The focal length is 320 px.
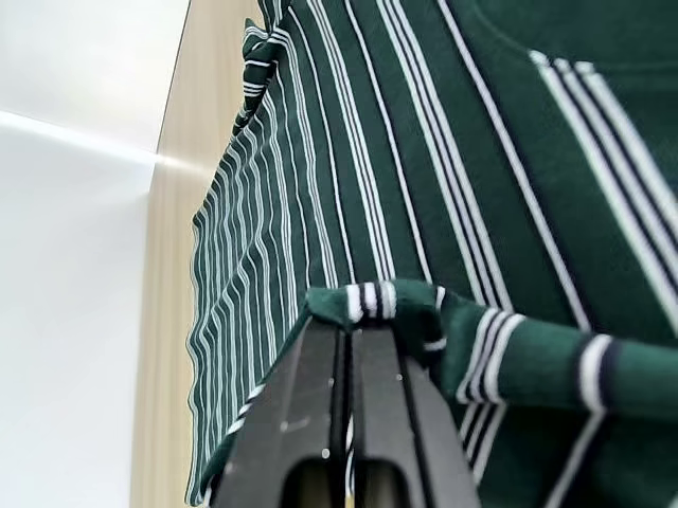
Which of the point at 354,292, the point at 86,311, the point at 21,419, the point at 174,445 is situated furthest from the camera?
the point at 86,311

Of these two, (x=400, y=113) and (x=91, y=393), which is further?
(x=91, y=393)

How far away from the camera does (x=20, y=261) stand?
0.616 meters

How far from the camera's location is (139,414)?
605mm

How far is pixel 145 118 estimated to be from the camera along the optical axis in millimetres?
776

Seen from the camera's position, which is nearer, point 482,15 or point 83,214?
point 482,15

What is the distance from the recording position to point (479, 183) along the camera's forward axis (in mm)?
104

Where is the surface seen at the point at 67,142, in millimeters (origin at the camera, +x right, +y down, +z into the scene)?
(-636, -311, 741)

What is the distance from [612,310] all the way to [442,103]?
3.50 inches

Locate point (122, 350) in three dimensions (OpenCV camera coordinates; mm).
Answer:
(-460, 157, 675)

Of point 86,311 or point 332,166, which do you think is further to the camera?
point 86,311

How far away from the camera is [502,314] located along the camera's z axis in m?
0.074

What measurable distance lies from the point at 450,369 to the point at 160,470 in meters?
0.505

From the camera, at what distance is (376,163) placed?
14.5cm

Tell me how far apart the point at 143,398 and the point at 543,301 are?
68.9 centimetres

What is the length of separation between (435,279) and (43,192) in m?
0.896

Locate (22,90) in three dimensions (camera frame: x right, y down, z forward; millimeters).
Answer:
(-666, -389, 652)

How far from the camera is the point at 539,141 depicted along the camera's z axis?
0.091 meters

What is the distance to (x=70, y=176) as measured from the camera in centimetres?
72.2

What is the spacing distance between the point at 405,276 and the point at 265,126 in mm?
191

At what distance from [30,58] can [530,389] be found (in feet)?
3.174

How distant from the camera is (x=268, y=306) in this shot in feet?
0.715

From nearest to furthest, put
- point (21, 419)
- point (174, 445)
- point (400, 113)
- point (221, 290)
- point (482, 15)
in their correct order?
point (482, 15) < point (400, 113) < point (221, 290) < point (174, 445) < point (21, 419)
